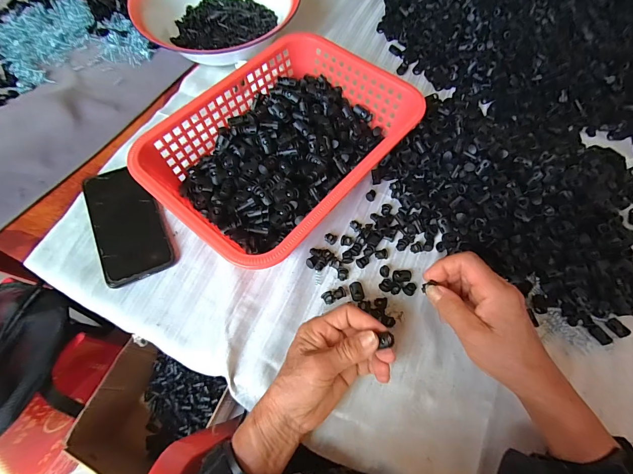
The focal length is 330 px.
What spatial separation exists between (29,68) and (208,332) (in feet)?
1.752

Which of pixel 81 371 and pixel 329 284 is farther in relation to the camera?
pixel 81 371

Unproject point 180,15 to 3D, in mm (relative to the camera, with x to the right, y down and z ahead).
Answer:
(-228, -372, 554)

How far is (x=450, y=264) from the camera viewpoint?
293 mm

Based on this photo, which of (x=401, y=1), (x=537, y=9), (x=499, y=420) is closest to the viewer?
(x=499, y=420)

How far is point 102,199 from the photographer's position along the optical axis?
1.332 feet

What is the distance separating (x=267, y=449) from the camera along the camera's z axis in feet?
0.877

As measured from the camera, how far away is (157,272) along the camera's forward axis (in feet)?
1.232

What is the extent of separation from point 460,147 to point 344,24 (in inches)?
13.04

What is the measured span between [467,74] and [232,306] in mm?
468

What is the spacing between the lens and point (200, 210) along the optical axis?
1.243ft

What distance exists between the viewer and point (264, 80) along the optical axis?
43.7 cm

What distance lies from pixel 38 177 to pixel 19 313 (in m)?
0.272

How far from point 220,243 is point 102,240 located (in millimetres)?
176

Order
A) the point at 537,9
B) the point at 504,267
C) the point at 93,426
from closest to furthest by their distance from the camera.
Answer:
1. the point at 504,267
2. the point at 537,9
3. the point at 93,426

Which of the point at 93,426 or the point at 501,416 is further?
the point at 93,426

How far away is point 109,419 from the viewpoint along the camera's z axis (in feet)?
2.182

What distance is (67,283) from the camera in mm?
371

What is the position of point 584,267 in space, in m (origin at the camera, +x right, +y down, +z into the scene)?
(0.276, 0.032, 0.339)

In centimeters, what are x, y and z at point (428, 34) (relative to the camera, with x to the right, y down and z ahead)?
(17.5, -31.6, 51.4)

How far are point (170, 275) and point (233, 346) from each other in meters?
0.114

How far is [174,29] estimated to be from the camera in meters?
0.538

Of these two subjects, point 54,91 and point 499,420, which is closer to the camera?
point 499,420
